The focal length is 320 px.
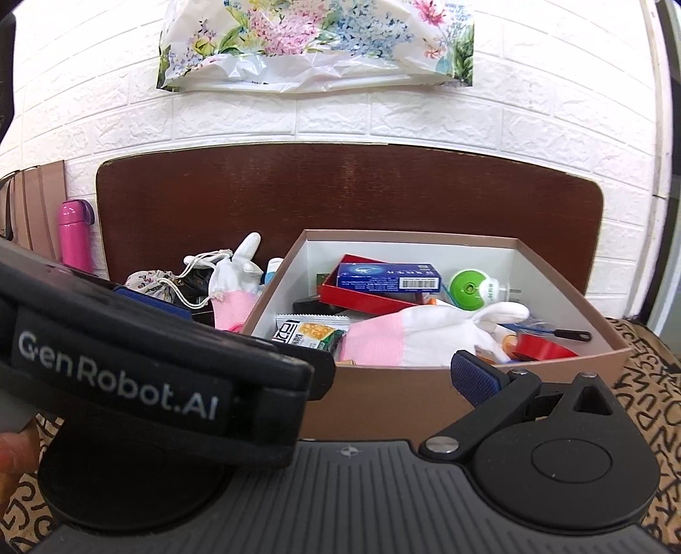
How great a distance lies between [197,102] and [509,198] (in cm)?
48.2

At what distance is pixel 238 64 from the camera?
1.173 feet

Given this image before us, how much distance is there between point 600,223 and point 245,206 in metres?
0.558

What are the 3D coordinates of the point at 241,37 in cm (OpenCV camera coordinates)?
(-15.2, -33.6, 33.3)

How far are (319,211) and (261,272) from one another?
11.3cm

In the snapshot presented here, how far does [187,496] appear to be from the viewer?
0.039 m

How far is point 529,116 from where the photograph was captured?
389 millimetres

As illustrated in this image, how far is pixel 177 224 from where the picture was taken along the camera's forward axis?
1.441 ft

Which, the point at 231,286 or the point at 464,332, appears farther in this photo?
the point at 231,286

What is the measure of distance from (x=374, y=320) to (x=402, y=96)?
31.5 cm

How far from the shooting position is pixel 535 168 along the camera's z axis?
0.381 m

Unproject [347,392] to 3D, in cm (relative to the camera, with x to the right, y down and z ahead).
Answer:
(-0.1, 7.1, 19.0)

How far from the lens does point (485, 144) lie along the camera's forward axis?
1.348 ft

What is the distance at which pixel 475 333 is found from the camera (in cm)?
24.6

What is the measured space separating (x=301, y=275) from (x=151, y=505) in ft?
1.218

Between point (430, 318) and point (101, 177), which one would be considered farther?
point (101, 177)

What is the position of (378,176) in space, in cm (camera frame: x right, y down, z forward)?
(3.8, -13.3, 40.2)

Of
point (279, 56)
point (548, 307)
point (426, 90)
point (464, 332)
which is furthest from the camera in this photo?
point (426, 90)

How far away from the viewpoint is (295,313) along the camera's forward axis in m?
0.355

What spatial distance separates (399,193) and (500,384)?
0.350 m

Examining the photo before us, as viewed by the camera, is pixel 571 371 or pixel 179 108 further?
pixel 179 108

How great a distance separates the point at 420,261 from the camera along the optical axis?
0.426m

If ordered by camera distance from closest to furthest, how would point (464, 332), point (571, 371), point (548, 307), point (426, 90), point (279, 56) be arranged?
point (571, 371) → point (464, 332) → point (548, 307) → point (279, 56) → point (426, 90)
